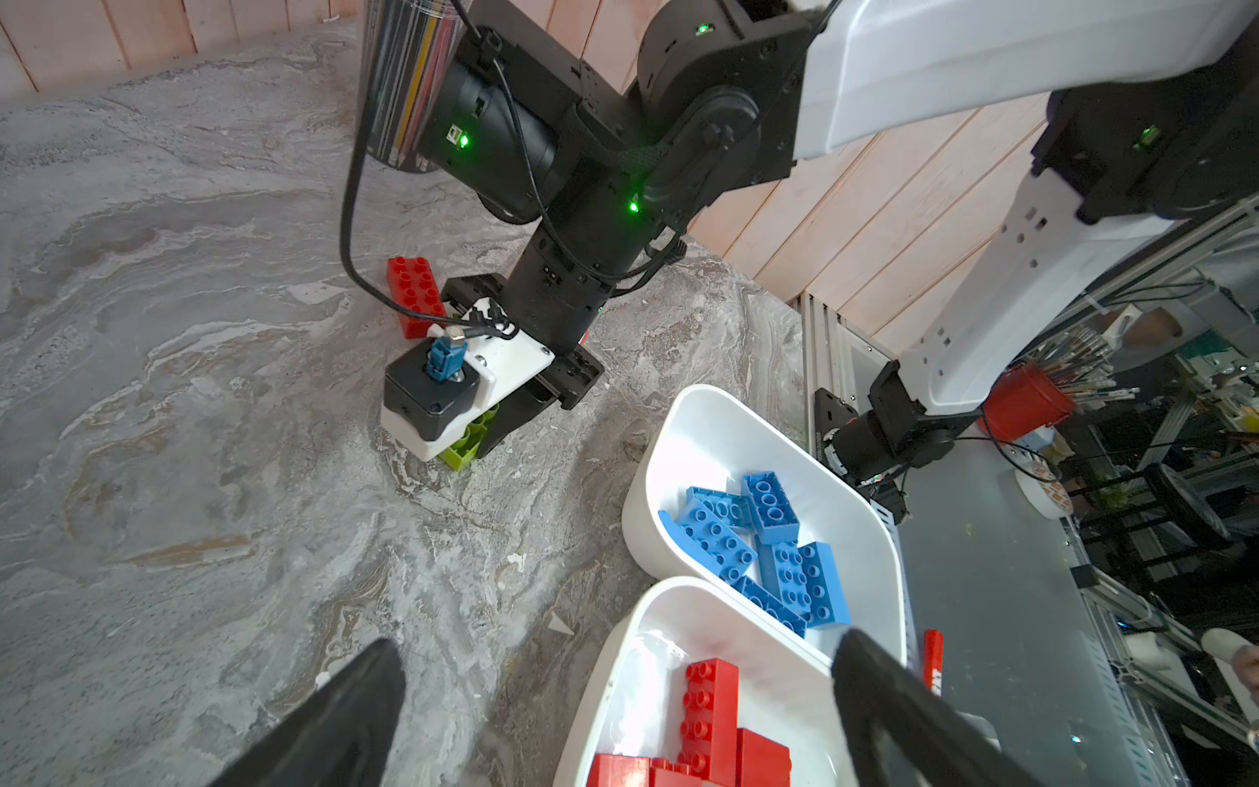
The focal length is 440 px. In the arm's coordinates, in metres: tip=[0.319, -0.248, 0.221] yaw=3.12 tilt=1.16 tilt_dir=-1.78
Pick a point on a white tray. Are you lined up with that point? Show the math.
White tray: pixel (715, 444)
Going straight down, the gripper lands at: (461, 729)
Offset right in the picture ≈ 0.194 m
Offset up in the picture ≈ 0.216 m
Picture right, in the arm's axes = (cos(yaw), sin(yaw)) = (cos(3.12), sin(3.12)) = (-1.000, 0.022)
Picture up, in the arm's axes = (-sin(yaw), cos(yaw)) = (-0.022, -1.000)
Move = offset right × picture right + offset up × picture up = 0.194 × (-1.000, 0.022) + 0.216 × (-0.022, -1.000) = (-0.199, -0.212) m
Target = tip + move = (0.319, -0.248) + (-0.199, -0.212) = (0.120, -0.460) m
Length of the move = √((-0.199)² + (-0.212)²) = 0.291 m
Lined up (within 0.02 m)? 0.291 ≥ 0.02, so no
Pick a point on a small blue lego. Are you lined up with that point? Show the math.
Small blue lego: pixel (780, 555)
Going straight down, the gripper lands at: (461, 729)
Offset right in the picture ≈ 0.242 m
Offset up in the picture ≈ 0.119 m
Picture right, in the arm's axes = (cos(yaw), sin(yaw)) = (cos(3.12), sin(3.12)) = (-1.000, 0.022)
Picture up, in the arm's axes = (-sin(yaw), cos(yaw)) = (-0.022, -1.000)
Move = offset right × picture right + offset up × picture up = 0.242 × (-1.000, 0.022) + 0.119 × (-0.022, -1.000) = (-0.245, -0.114) m
Target = tip + move = (0.319, -0.248) + (-0.245, -0.114) = (0.074, -0.362) m
Length of the move = √((-0.245)² + (-0.114)²) = 0.270 m
Lined up (within 0.02 m)? 0.270 ≥ 0.02, so no
